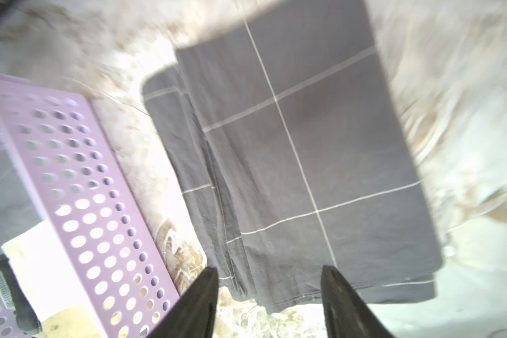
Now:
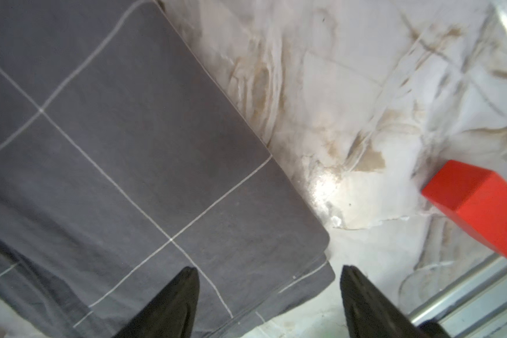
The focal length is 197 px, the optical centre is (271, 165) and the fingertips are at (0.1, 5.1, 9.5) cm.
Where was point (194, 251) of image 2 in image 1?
[330, 226]
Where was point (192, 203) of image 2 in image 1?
[344, 191]
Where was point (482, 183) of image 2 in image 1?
out of view
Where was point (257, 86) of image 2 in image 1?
[423, 124]
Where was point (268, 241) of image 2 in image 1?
[394, 243]
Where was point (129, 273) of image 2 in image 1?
[276, 223]
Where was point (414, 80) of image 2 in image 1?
out of view
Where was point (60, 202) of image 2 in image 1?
[258, 158]
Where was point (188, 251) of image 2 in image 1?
[325, 224]
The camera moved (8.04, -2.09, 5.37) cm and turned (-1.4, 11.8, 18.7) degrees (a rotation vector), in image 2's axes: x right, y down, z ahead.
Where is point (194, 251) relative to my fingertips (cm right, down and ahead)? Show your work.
Match in image 1: (330, 226)
Lens distortion: small
Corrected for the turn = (330, 226) rotated by (1.4, -11.8, -18.7) degrees = (303, 204)
Shift in x = 303 - 194 = 109 px
Pixels from centre = 303 - 271 = 32 px
Depth = (focal length * move right - pixels from centre * move ahead) / shift = (197 * 8.04 - 32 * 5.37) / 109 = (1583.88 - 171.84) / 109 = 1412.04 / 109 = 13.0 cm
Right of the camera: about -5.0 cm
Down from the camera: about 5.3 cm
From the fingertips = (right, down, depth) - fingertips = (-5.0, 5.3, 13.0) - (0.1, 5.1, 9.5) = (-5.1, 0.2, 3.5) cm
Would the fingertips close on that exact spot? no
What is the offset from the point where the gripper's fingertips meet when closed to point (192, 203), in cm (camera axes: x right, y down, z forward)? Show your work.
Match in image 1: (344, 191)
Lens distortion: small
Corrected for the turn = (344, 191) rotated by (1.4, -11.8, -18.7) degrees = (305, 168)
Shift in x = 305 - 192 = 113 px
Pixels from centre = 305 - 271 = 34 px
Depth = (focal length * move right - pixels from centre * move ahead) / shift = (197 * 8.04 - 34 * 5.37) / 113 = (1583.88 - 182.58) / 113 = 1401.3 / 113 = 12.4 cm
Right of the camera: about -5.0 cm
Down from the camera: about 2.2 cm
From the fingertips = (right, down, depth) - fingertips = (-5.0, 2.2, 12.4) - (0.1, 5.1, 9.5) = (-5.1, -2.9, 2.9) cm
Would the fingertips close on that exact spot? no
